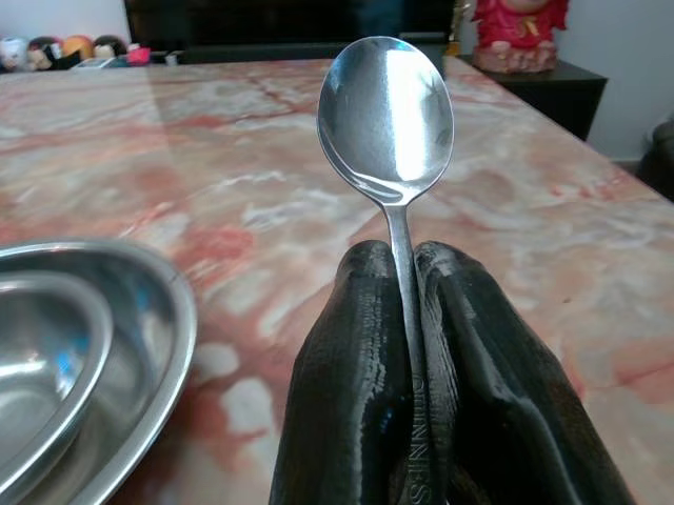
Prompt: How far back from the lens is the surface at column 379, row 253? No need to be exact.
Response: ~9 cm

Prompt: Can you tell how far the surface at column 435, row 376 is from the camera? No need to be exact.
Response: ~7 cm

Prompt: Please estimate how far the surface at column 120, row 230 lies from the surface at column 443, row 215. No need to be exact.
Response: ~24 cm

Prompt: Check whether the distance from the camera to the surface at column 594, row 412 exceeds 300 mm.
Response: No

